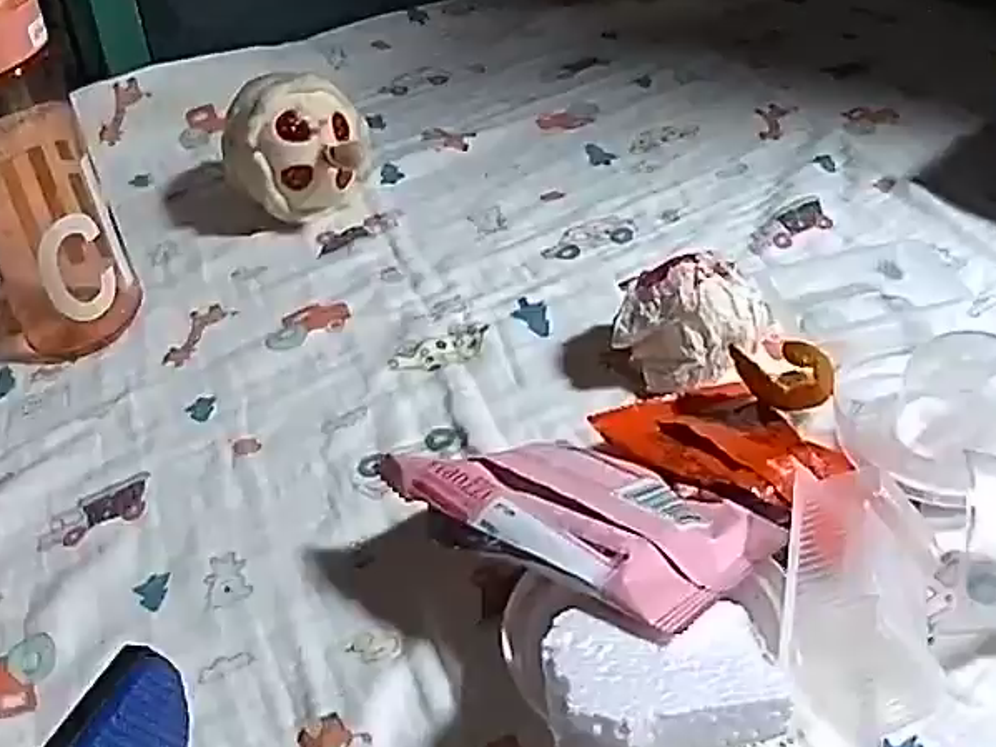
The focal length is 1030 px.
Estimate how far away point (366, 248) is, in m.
0.554
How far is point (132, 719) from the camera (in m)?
0.098
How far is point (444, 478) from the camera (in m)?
0.337
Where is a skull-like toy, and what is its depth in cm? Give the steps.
Position in the image: (296, 152)
Endpoints: (245, 199), (342, 91)
Span in the image = sqrt((342 - 245)**2 + (199 - 91)**2) = 145 px
True span ~ 8.3 cm
Distance from the camera = focal length * true span / span in the image = 1030 * 8.3 / 145 = 59.0 cm
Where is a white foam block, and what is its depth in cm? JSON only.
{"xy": [660, 701], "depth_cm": 25.2}
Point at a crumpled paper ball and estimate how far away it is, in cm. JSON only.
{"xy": [692, 318], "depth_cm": 41.4}
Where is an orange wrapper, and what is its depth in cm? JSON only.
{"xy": [729, 458], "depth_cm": 36.0}
